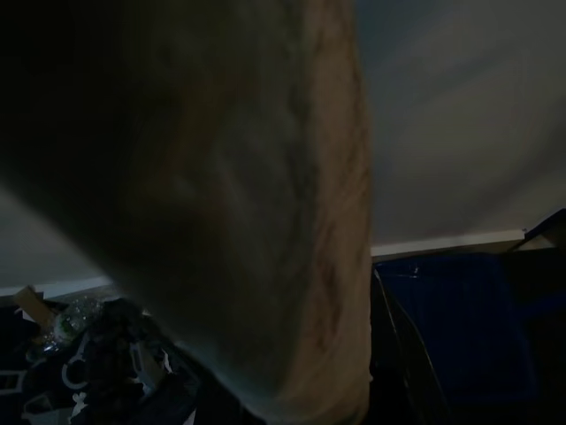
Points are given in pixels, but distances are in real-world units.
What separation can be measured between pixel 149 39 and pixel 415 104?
1.016 ft

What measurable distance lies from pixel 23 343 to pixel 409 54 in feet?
2.583

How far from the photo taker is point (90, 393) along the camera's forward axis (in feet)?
2.011

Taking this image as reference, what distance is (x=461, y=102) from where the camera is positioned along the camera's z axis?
351 mm

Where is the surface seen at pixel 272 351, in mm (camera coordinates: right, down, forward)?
(-3, 29, 74)

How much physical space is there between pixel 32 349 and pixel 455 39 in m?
0.808

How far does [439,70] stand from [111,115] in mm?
300

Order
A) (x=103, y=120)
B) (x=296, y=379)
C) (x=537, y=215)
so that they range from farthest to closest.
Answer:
(x=537, y=215)
(x=103, y=120)
(x=296, y=379)

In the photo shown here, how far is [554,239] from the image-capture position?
747 mm

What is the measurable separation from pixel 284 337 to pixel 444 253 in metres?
0.719

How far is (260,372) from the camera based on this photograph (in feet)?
0.240

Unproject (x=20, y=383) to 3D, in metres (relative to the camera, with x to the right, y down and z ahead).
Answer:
(-0.471, 0.307, 0.642)

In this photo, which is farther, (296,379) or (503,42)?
(503,42)

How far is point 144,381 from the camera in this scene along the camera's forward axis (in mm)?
634

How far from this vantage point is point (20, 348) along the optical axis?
26.13 inches

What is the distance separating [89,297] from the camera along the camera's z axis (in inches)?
25.53

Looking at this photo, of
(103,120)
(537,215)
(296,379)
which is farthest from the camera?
(537,215)

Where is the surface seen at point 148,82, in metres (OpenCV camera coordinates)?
(-0.034, -0.032, 0.090)

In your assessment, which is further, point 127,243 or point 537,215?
point 537,215

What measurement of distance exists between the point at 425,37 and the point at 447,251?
52.3cm

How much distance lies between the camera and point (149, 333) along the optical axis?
635 millimetres

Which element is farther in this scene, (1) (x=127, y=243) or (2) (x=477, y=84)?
(2) (x=477, y=84)

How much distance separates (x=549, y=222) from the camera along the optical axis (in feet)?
2.163
